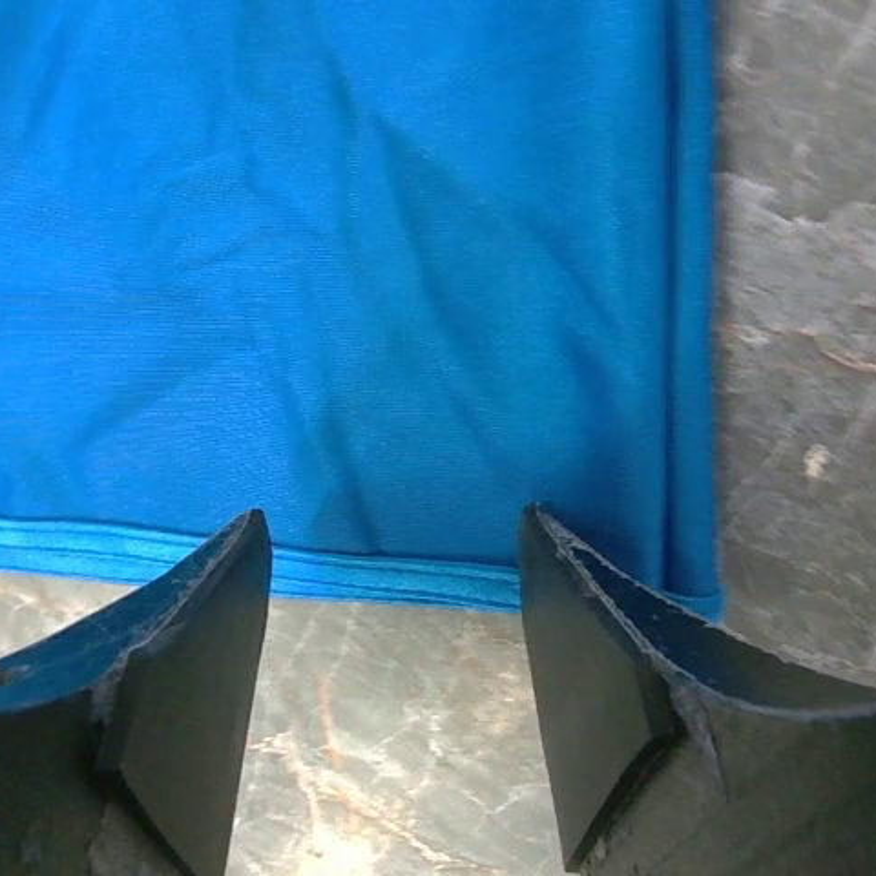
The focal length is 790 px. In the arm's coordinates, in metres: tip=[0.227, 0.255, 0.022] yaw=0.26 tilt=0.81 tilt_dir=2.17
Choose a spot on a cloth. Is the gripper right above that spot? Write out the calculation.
Cloth: pixel (208, 256)
Going straight down, the gripper lands at: (417, 512)
Error right in the picture ≈ -0.048 m
Error up in the picture ≈ 0.053 m
Picture right, in the arm's axes = (cos(yaw), sin(yaw)) = (cos(0.26), sin(0.26)) = (0.966, 0.257)
Picture up, in the arm's axes = (-sin(yaw), cos(yaw)) = (-0.257, 0.966)
Move = error right × picture right + error up × picture up = -0.048 × (0.966, 0.257) + 0.053 × (-0.257, 0.966) = (-0.060, 0.039) m
Target = tip + move = (0.227, 0.255) + (-0.060, 0.039) = (0.167, 0.294) m
Distance to move = √((-0.060)² + 0.039²) = 0.072 m
Lined up (within 0.02 m)? 0.072 ≥ 0.02, so no
